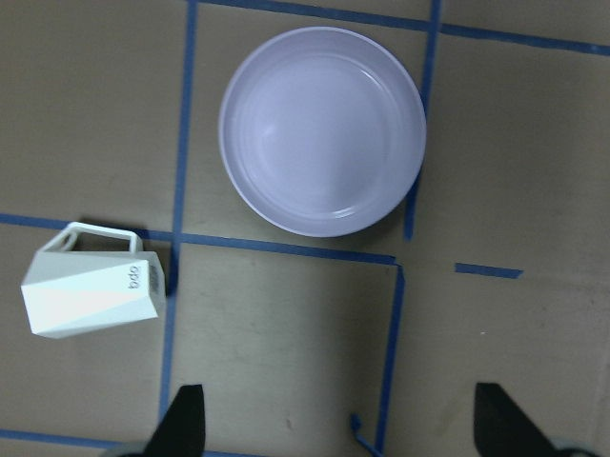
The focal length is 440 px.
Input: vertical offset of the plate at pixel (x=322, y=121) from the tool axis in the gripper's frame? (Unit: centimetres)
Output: 14 cm up
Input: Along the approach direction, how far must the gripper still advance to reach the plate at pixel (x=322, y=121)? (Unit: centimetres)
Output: 30 cm
